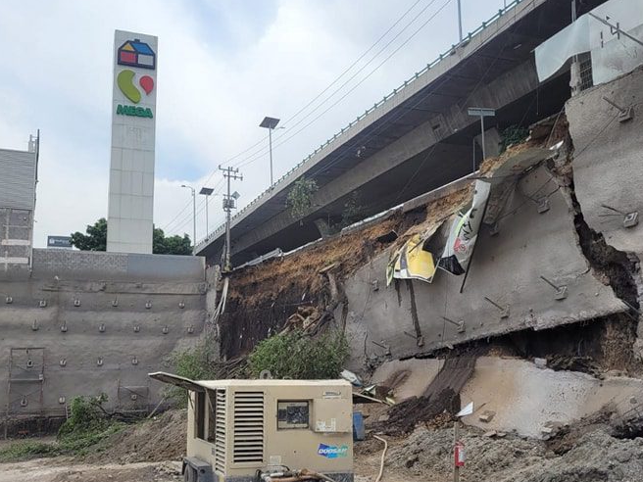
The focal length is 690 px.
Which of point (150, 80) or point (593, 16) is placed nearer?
point (593, 16)

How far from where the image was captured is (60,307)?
3418 centimetres

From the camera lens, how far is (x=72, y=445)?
24.2 metres

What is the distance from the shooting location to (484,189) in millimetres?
16531

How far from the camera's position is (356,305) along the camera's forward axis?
78.1 ft

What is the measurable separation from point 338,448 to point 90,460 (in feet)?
42.7

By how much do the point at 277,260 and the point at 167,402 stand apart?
29.6 feet

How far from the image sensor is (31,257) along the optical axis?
114 feet

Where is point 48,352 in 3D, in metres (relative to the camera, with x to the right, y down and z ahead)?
(-13.47, 5.49, 33.31)

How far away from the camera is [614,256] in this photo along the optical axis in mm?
14057

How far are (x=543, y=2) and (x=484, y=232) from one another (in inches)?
350

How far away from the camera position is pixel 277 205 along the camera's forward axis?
44242 mm

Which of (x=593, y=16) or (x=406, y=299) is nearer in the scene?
(x=593, y=16)

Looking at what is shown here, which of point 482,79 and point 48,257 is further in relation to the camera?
point 48,257

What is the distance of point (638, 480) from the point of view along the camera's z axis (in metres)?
10.1

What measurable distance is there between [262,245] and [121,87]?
1553cm

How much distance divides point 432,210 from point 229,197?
26.8m

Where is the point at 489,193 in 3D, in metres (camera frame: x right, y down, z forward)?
(3.97, -1.12, 16.74)

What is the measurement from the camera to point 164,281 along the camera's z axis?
36573 millimetres

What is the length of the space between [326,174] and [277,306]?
10.2 meters

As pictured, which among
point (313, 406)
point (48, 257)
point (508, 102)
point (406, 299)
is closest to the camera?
point (313, 406)

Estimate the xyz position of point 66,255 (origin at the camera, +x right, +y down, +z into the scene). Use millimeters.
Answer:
(-13337, 739, 35414)

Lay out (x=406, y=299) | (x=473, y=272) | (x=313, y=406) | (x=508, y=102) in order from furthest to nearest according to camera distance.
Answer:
(x=508, y=102), (x=406, y=299), (x=473, y=272), (x=313, y=406)
